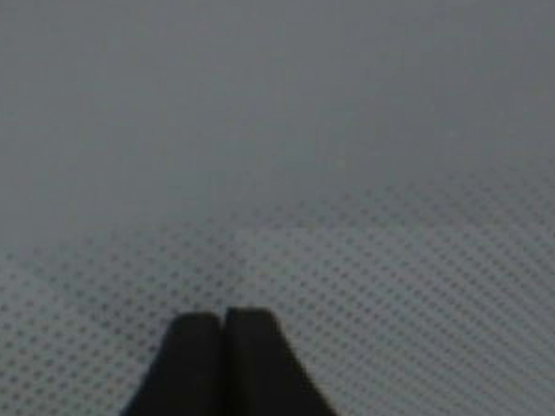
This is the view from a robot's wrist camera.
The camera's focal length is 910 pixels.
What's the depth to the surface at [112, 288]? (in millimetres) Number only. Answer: 128
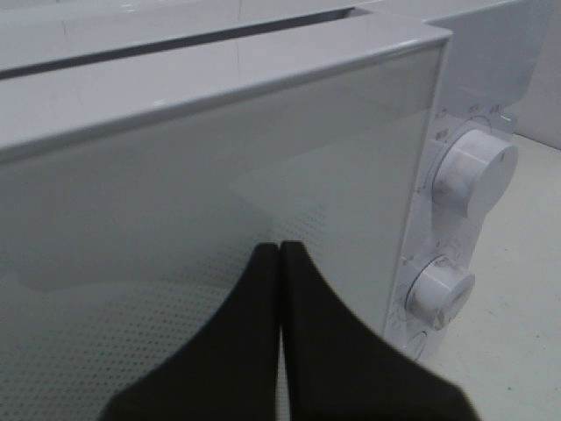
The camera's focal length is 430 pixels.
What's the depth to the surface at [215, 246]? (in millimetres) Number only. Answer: 114
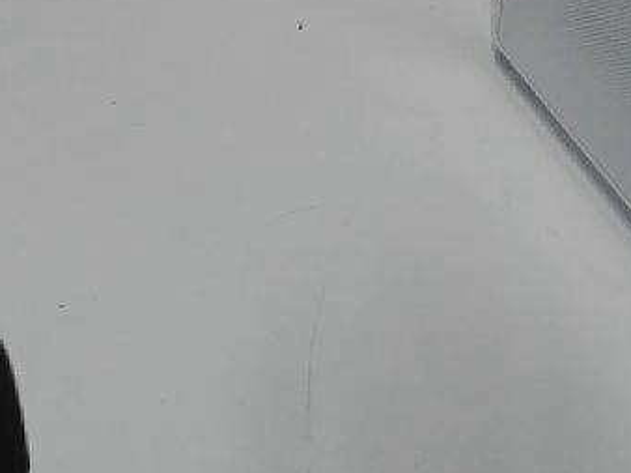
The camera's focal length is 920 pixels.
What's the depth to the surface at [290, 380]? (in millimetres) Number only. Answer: 402
